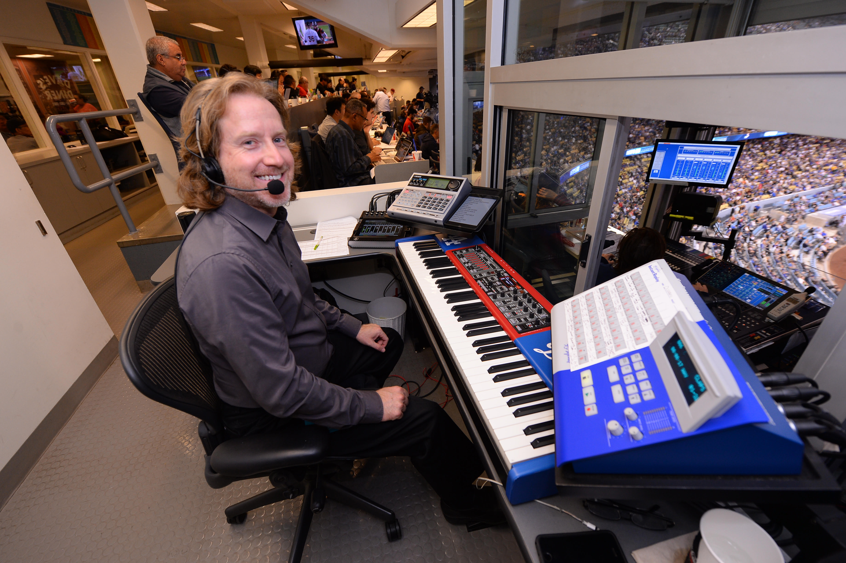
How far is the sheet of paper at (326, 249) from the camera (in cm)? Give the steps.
Opposite edges: (300, 249), (347, 244)
True size: about 27.8 cm
Size in pixels = sqrt((347 - 300)^2 + (249 - 244)^2) = 47 px
Focal length: about 350 px
Distance from the camera = focal length * true size / size in pixels = 350 * 27.8 / 47 = 207.0 cm
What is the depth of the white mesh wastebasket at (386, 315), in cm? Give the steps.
Opposite edges: (401, 298), (401, 338)
True size: about 26.3 cm
Size in pixels = 338 - 298 = 40 px
Distance from the camera = focal length * true size / size in pixels = 350 * 26.3 / 40 = 230.1 cm
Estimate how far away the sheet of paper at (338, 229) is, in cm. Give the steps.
Opposite edges: (316, 228), (355, 226)
True size: about 26.3 cm
Size in pixels = sqrt((355 - 316)^2 + (228 - 226)^2) = 39 px
Distance from the camera = focal length * true size / size in pixels = 350 * 26.3 / 39 = 236.0 cm
